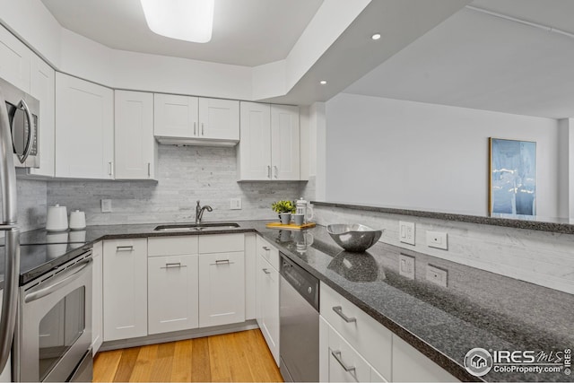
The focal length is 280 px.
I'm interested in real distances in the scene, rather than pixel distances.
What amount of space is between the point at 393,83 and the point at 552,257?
8.76ft

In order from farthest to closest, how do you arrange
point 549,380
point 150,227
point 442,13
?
point 150,227 > point 442,13 > point 549,380

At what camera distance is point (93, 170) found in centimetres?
233

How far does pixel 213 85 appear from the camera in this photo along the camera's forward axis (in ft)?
8.81

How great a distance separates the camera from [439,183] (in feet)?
12.7

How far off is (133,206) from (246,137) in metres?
1.29

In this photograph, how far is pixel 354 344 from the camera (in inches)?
36.6

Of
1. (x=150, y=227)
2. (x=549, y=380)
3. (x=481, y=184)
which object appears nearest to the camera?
(x=549, y=380)

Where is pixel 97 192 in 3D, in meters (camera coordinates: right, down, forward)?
(-1.78, 0.01, 2.64)

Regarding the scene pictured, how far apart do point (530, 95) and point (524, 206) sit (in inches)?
72.4

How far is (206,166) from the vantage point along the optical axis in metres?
2.95

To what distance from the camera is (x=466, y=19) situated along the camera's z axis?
1.99m

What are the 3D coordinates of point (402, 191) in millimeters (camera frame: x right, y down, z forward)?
(1513, 0, 3693)

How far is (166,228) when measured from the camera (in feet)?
8.79

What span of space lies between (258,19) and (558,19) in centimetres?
216

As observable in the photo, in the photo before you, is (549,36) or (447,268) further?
(549,36)

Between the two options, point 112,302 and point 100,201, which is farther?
point 100,201

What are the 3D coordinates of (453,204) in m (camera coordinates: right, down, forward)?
(2.35, 0.18, 3.98)

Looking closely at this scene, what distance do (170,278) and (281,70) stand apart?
81.6 inches

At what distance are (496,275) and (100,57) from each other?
119 inches

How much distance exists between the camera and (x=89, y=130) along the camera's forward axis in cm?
231

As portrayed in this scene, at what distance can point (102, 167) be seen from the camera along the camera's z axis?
2379 millimetres

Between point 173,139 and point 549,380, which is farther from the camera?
point 173,139
